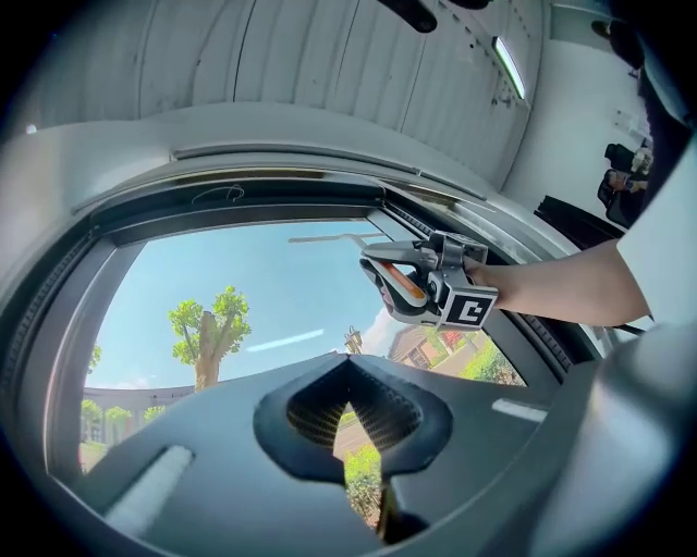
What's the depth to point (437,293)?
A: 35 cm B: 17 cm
B
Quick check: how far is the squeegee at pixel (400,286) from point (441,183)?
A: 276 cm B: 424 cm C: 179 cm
C
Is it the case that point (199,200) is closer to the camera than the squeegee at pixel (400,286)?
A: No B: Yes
A
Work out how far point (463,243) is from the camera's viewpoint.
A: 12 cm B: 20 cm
B
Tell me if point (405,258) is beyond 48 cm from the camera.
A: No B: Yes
A
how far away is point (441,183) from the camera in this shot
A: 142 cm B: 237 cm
A
